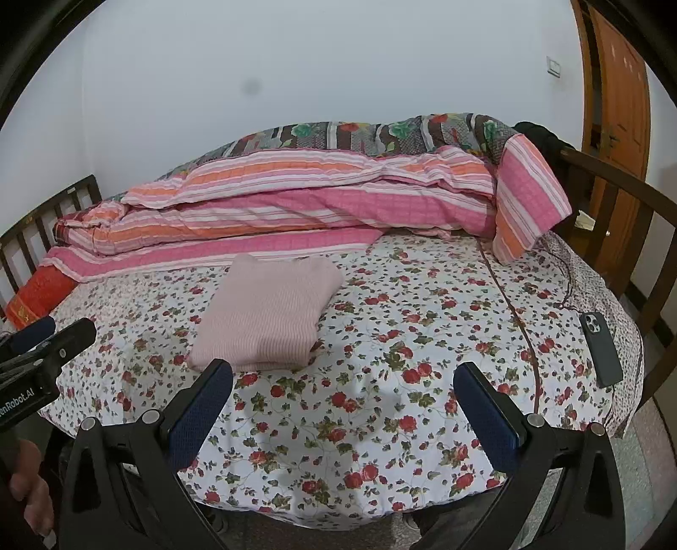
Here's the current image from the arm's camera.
Prompt: Pixel (170, 366) vs pixel (494, 276): is the first one nearer the camera?
A. No B. Yes
Response: B.

Prompt: Check whether pixel (385, 258) lies at a greater depth than pixel (463, 428).
A. No B. Yes
Response: B.

Prompt: If I'm looking through this camera, how far away is pixel (318, 184)?
A. 22 inches B. 13 inches C. 37 inches
Response: A.

